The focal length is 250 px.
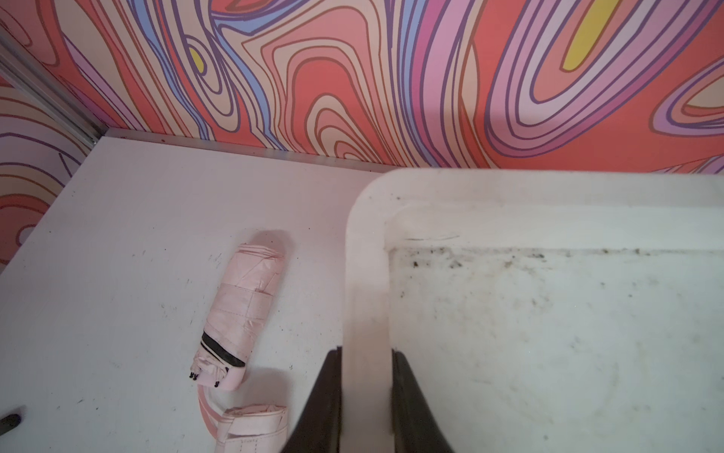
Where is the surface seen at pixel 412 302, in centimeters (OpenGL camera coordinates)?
(2.1, -3.3, -11.0)

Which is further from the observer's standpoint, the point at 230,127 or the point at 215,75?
the point at 230,127

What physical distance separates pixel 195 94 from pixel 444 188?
45.6 centimetres

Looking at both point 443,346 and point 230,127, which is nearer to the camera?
point 443,346

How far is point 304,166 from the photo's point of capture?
43.9 cm

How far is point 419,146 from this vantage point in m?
0.43

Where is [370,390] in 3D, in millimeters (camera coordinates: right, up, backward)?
(2, -47, -75)

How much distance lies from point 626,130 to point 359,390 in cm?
50.2

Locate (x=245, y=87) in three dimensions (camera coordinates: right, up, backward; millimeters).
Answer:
(-176, 188, -377)

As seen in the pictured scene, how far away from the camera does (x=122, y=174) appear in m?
0.42

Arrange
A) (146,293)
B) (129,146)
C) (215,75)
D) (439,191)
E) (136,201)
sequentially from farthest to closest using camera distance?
(129,146) > (136,201) > (215,75) > (146,293) > (439,191)

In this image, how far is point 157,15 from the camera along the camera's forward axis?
12.20 inches

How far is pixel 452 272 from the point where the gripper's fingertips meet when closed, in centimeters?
5.4

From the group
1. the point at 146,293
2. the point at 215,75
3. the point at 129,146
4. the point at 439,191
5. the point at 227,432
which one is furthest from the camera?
the point at 129,146

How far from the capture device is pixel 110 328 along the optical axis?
12.57 inches

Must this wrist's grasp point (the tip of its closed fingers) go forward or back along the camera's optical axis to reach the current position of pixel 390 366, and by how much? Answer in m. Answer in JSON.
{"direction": "back", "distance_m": 0.018}

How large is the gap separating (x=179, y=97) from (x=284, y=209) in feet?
0.78

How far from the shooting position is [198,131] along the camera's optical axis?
1.521 ft

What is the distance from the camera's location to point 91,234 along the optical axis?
0.37 meters

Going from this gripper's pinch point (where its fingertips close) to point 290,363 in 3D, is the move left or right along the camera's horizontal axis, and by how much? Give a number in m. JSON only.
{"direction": "left", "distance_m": 0.091}

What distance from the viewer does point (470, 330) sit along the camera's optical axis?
0.354ft

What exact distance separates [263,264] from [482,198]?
0.29 m

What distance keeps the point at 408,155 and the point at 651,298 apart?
0.37 meters

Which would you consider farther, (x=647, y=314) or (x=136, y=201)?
(x=136, y=201)

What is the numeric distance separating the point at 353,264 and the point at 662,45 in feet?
1.40

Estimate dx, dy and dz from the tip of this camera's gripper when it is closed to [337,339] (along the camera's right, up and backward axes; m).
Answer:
(-0.034, -0.090, -0.231)

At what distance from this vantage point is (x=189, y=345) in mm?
315
